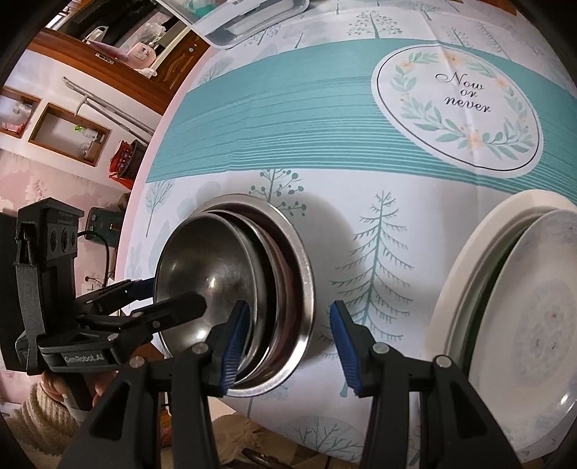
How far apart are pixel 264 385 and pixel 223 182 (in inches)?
8.18

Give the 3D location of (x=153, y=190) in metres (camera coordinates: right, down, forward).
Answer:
(-0.237, -0.101, 0.322)

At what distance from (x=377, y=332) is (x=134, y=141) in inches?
58.17

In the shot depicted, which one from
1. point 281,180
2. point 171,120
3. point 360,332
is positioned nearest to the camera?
point 360,332

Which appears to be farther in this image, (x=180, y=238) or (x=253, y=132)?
(x=253, y=132)

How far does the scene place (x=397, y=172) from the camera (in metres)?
0.15

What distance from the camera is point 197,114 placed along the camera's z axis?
0.30 meters

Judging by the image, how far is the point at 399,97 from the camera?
15.6 centimetres

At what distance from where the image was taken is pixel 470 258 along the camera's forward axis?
103 millimetres

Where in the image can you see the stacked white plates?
[533,324]

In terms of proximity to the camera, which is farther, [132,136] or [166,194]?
[132,136]

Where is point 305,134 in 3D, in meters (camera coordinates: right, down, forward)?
(0.016, -0.111, 0.195)

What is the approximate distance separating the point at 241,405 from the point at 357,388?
0.569 feet

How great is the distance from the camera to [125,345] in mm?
85

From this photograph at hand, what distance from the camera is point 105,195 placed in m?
1.11

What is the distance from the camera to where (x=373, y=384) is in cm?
6.2

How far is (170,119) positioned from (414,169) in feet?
1.53

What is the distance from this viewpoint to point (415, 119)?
0.15 meters
